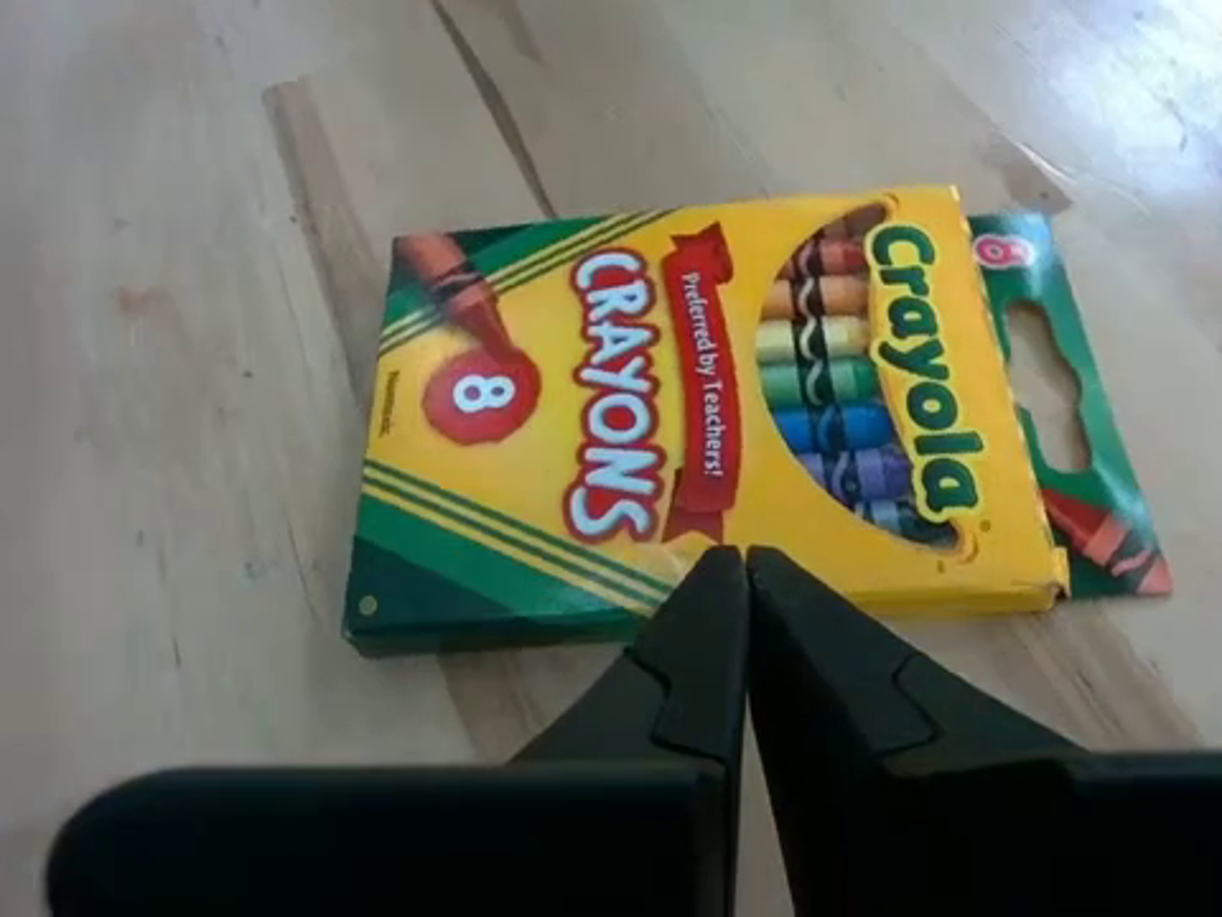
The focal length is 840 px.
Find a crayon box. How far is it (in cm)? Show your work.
Position in the image: (688, 380)
Edges: (370, 439), (1013, 396)
Size in the image = √((1013 − 370)² + (439 − 396)²) = 644 px
Actual size ≈ 9.4 cm
Depth = focal length × actual size ÷ size in the image = 840 × 9.4 ÷ 644 = 12.3 cm
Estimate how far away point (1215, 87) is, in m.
0.159
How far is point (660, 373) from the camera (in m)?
0.124
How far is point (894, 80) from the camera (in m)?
0.165
